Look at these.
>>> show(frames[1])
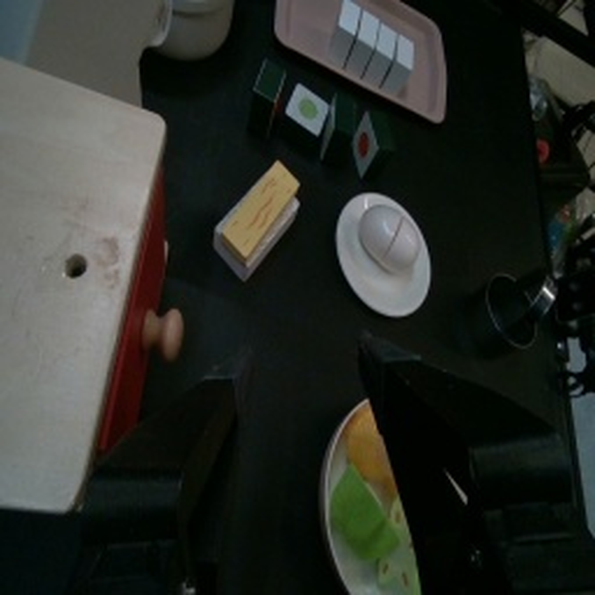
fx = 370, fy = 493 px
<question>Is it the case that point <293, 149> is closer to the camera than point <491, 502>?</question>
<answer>no</answer>
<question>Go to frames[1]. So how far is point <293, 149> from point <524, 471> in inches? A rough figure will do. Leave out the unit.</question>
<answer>15</answer>
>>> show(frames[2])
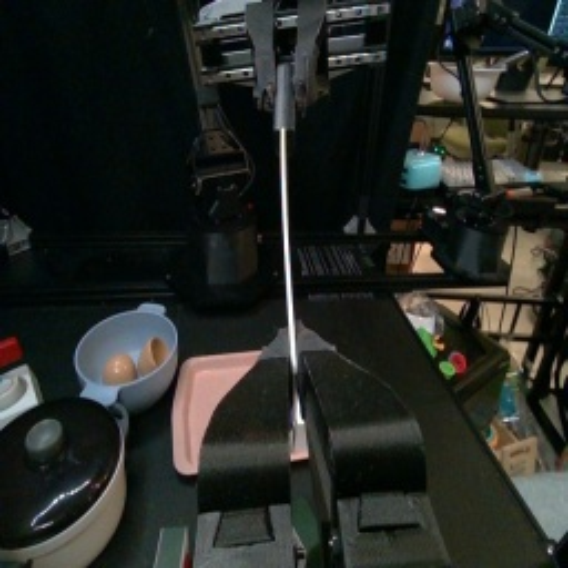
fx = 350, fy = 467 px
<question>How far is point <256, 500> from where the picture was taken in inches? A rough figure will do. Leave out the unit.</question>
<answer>3</answer>
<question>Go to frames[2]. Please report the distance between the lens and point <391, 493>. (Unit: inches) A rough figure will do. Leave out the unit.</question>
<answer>3</answer>
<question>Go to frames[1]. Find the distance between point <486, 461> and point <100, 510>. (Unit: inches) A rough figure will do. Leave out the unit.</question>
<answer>3</answer>
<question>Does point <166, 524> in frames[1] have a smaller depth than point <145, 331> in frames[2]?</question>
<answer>yes</answer>
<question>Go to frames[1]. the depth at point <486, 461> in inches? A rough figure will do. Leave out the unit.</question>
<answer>3</answer>
